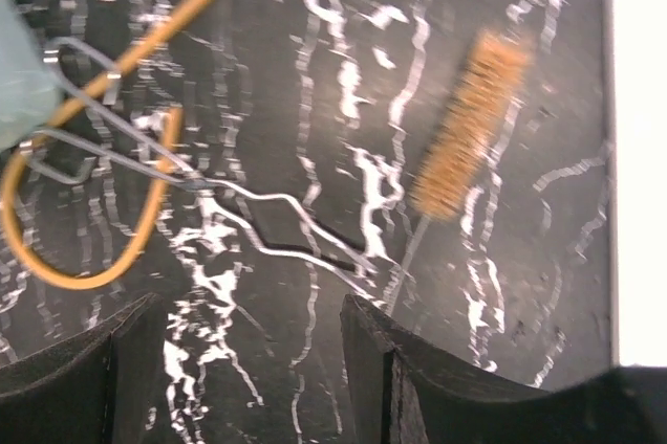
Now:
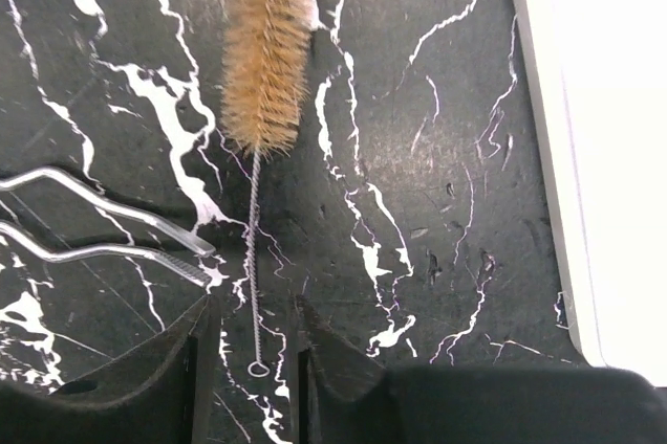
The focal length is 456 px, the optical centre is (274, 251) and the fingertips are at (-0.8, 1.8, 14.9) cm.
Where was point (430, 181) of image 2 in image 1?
[531, 268]
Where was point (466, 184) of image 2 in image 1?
[556, 277]
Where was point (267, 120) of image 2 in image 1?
[442, 201]
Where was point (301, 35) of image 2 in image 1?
[476, 158]
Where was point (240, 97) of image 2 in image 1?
[428, 184]
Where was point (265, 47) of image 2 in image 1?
[452, 159]
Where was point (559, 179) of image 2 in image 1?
[619, 291]
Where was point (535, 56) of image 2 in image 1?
[617, 207]
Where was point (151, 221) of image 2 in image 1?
[341, 245]
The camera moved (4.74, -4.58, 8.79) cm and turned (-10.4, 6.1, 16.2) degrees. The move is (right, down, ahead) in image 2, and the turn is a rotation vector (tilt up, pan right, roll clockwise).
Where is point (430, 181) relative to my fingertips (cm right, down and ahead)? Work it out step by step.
Match in image 1: (531, 268)
Lens distortion: small
Without the rotation = (531, 268) rotated by (10.4, -6.1, -16.2) degrees = (459, 123)
Shift in y = 123 - 181 = -58 px
Pixels from centre = 123 - 251 = -128 px
Depth = (focal length × move down - pixels from centre × move ahead) / shift = (456 × (-4.58) - (-128) × 8.79) / (-58) = (-2088.48 - (-1125.12)) / (-58) = -963.36 / (-58) = 16.6 cm
Right of the camera = (x - centre x) × depth / focal length = (430 - 274) × 16.6 / 456 = 5.7 cm
Down from the camera = (y - centre y) × depth / focal length = (181 - 251) × 16.6 / 456 = -2.5 cm
Offset = (right, down, depth) - fingertips = (5.7, -2.5, 16.6) - (-0.8, 1.8, 14.9) = (6.5, -4.3, 1.7) cm
Would closing now pinch that exact spot? no
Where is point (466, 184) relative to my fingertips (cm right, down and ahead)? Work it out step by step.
Match in image 1: (556, 277)
Lens distortion: small
Without the rotation = (556, 277) rotated by (10.4, -6.1, -16.2) degrees = (483, 125)
Shift in y = 125 - 184 = -59 px
Pixels from centre = 125 - 251 = -126 px
Depth = (focal length × move down - pixels from centre × move ahead) / shift = (456 × (-4.58) - (-126) × 8.79) / (-59) = (-2088.48 - (-1107.54)) / (-59) = -980.94 / (-59) = 16.6 cm
Right of the camera = (x - centre x) × depth / focal length = (466 - 274) × 16.6 / 456 = 7.0 cm
Down from the camera = (y - centre y) × depth / focal length = (184 - 251) × 16.6 / 456 = -2.4 cm
Offset = (right, down, depth) - fingertips = (7.0, -2.4, 16.6) - (-0.8, 1.8, 14.9) = (7.8, -4.2, 1.7) cm
Would closing now pinch that exact spot? no
